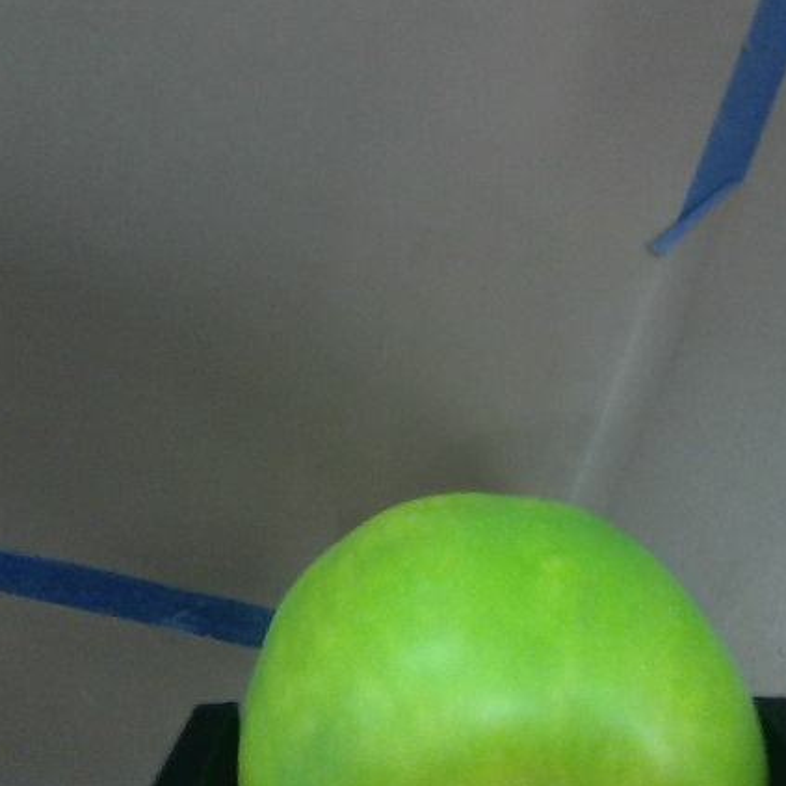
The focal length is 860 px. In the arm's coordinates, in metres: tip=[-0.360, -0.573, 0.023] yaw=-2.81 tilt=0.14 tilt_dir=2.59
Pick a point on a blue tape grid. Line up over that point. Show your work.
Blue tape grid: pixel (736, 119)
Where the gripper would land: (467, 647)
Error right in the image ≈ 0.053 m
Error up in the image ≈ 0.109 m
Image right, in the arm's axes = (cos(yaw), sin(yaw)) = (cos(-2.81), sin(-2.81)) = (-0.946, -0.326)
Image up, in the arm's axes = (-sin(yaw), cos(yaw)) = (0.326, -0.946)
Move = error right · image right + error up · image up = 0.053 · (-0.946, -0.326) + 0.109 · (0.326, -0.946) = (-0.015, -0.120) m
Target = tip + move = (-0.360, -0.573) + (-0.015, -0.120) = (-0.375, -0.693) m
Length of the move = √((-0.015)² + (-0.120)²) = 0.121 m
Lined up to begin with (within 0.02 m)? 0.121 ≥ 0.02, so no
